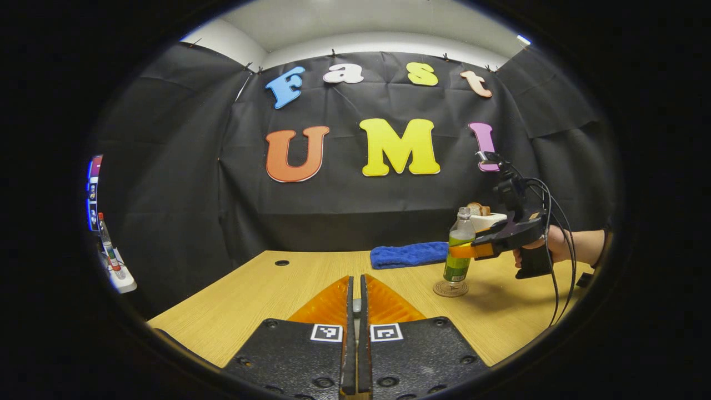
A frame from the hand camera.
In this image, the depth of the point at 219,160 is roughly 0.673 meters.
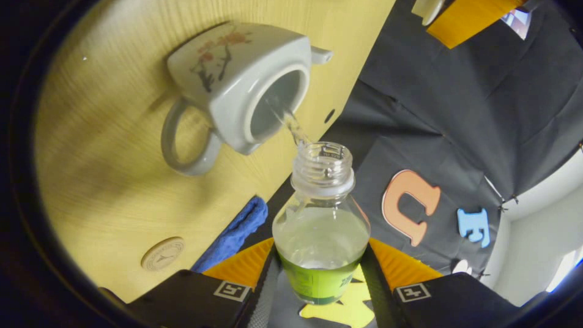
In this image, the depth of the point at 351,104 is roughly 0.956 meters.
